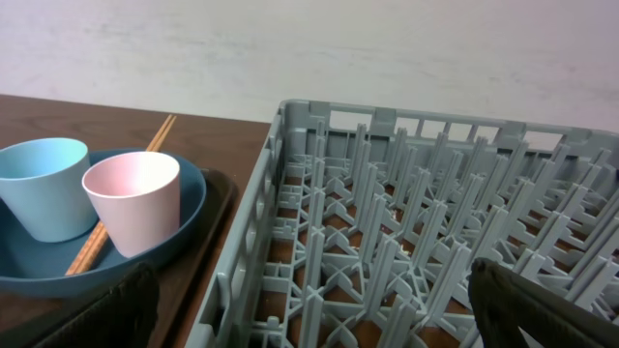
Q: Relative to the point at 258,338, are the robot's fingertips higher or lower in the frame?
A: In the frame, the robot's fingertips appear higher than the point at 258,338.
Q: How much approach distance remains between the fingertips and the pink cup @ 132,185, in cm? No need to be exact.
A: In the pointing direction, the distance still to close between the jaws and the pink cup @ 132,185 is 20cm.
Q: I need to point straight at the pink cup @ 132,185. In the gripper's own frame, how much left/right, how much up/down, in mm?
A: The alignment correction needed for the pink cup @ 132,185 in the tool frame is 172mm to the left and 67mm down.
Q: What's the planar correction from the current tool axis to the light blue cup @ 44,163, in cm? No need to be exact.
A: Aligning the claw with the light blue cup @ 44,163 in the end effector's frame takes 26cm to the left and 5cm down.
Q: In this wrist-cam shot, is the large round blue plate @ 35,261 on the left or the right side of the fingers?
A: To line up with the large round blue plate @ 35,261, the gripper must shift left.
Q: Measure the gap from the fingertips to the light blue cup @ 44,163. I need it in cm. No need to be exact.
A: Measured from the fingertips, the light blue cup @ 44,163 is 34cm away.
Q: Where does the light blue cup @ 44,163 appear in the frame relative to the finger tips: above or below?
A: In the frame, the light blue cup @ 44,163 is above the finger tips.
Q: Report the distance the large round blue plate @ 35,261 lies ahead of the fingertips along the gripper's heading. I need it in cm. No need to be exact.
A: To be level with the large round blue plate @ 35,261, the gripper must still advance 15cm.
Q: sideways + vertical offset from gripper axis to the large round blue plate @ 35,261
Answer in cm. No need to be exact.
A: To center the large round blue plate @ 35,261 on the tool axis, the gripper moves 25cm to the left and 12cm down.
